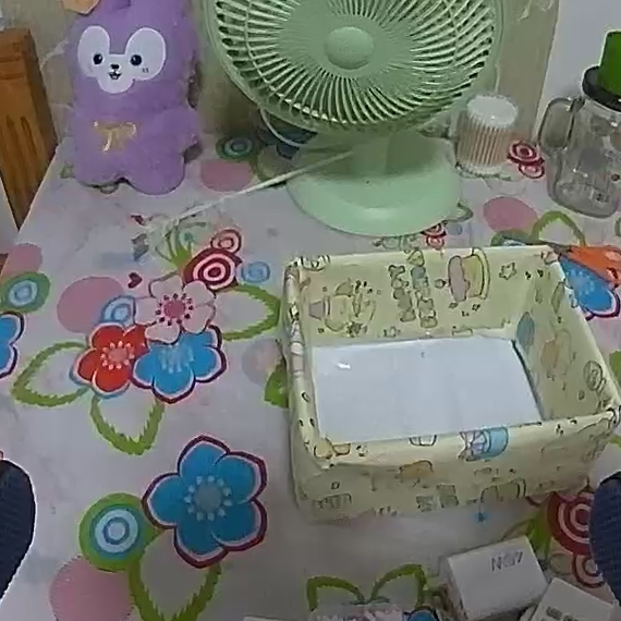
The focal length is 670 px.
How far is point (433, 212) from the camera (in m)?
0.632
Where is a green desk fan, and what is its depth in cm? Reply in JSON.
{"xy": [351, 5], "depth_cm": 41.9}
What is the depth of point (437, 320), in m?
0.499
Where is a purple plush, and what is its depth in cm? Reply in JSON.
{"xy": [133, 50], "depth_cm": 58.7}
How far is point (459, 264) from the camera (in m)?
0.468
